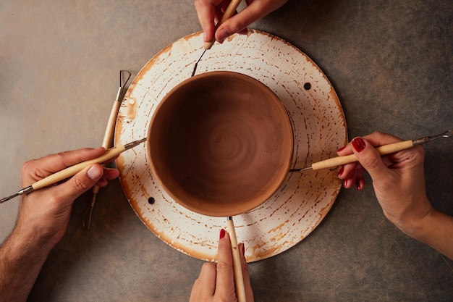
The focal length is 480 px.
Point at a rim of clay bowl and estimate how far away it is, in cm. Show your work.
Position in the image: (166, 162)
Endpoints: (146, 148), (292, 151)
Apparent span = √((292 - 146)² + (151 - 148)²) = 146 px
Physical span ≈ 17.7 cm
Depth = focal length · physical span / apparent span = 480 · 17.7 / 146 = 58.2 cm
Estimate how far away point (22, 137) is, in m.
0.67
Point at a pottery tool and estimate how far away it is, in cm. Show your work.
Position in the image: (108, 140)
Endpoints: (86, 228), (125, 70)
Apparent span = √((125 - 86)² + (228 - 70)²) = 163 px
Physical span ≈ 21.4 cm
Depth = focal length · physical span / apparent span = 480 · 21.4 / 163 = 63.0 cm
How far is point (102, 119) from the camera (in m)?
0.66
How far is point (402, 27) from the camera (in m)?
0.64
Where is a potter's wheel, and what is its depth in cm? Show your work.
Position in the image: (308, 145)
Endpoints: (143, 221), (323, 76)
Apparent span = √((323 - 143)² + (221 - 76)²) = 231 px
Physical span ≈ 30.2 cm
Depth = focal length · physical span / apparent span = 480 · 30.2 / 231 = 62.8 cm
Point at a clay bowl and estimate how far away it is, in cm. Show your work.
Position in the image: (221, 143)
Endpoints: (150, 160), (290, 127)
Apparent span = √((290 - 150)² + (160 - 127)²) = 144 px
Physical span ≈ 18.4 cm
Depth = focal length · physical span / apparent span = 480 · 18.4 / 144 = 61.3 cm
